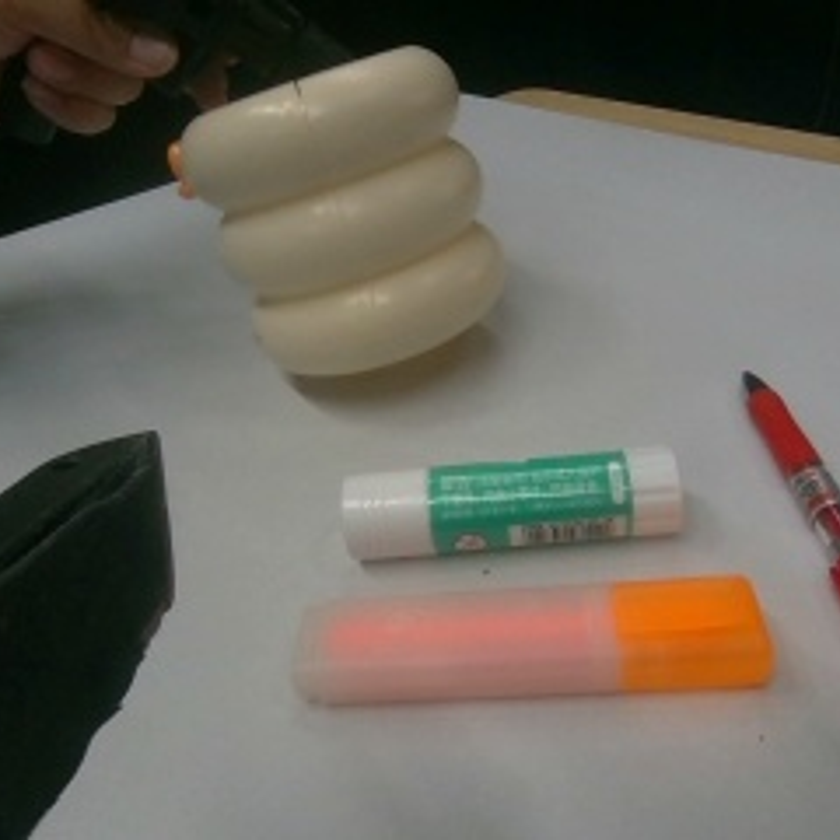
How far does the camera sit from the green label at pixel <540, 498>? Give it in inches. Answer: 8 inches
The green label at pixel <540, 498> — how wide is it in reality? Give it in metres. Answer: 0.02 metres
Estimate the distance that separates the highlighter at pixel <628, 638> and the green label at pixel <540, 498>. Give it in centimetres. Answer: 5 centimetres
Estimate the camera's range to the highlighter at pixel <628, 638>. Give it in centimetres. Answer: 18 centimetres
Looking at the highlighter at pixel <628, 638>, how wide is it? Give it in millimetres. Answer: 25 millimetres
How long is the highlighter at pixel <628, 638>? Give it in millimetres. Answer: 113 millimetres
